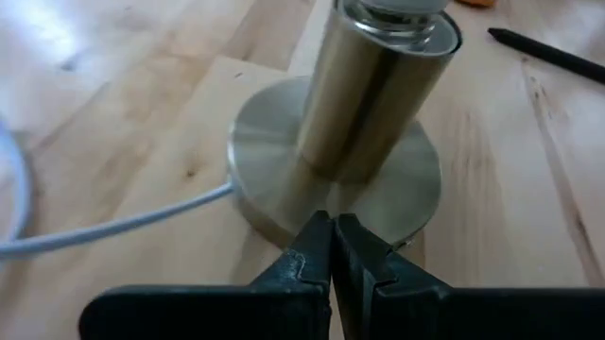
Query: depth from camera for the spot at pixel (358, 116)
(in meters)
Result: 0.108
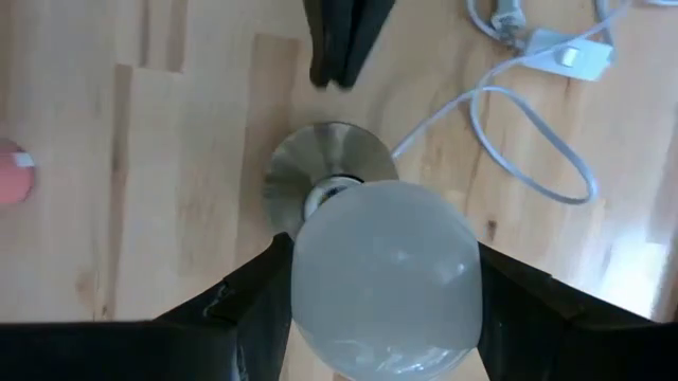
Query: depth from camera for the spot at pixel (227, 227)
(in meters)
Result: 0.251
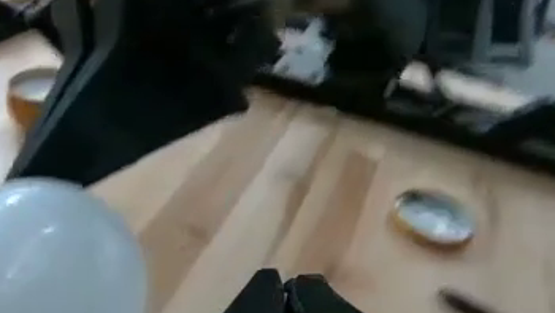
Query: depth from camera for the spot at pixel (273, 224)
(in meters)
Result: 0.360
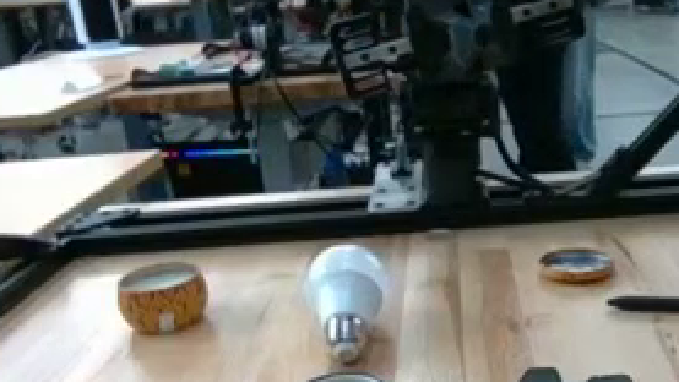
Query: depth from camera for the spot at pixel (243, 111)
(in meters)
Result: 2.282
